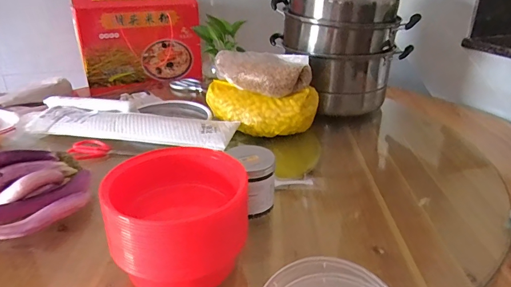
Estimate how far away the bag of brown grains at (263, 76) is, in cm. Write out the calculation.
Endpoints: (214, 60), (309, 85)
Real size ≈ 22.2 cm
Size in pixels = √((309 - 214)² + (85 - 60)²) = 98 px
Focal length ≈ 380 px
Depth = focal length · real size / size in pixels = 380 · 22.2 / 98 = 86.1 cm
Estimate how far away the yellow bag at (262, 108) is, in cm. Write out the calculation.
Endpoints: (206, 102), (317, 110)
Real size ≈ 25.6 cm
Size in pixels = √((317 - 206)² + (110 - 102)²) = 111 px
Depth = focal length · real size / size in pixels = 380 · 25.6 / 111 = 87.6 cm
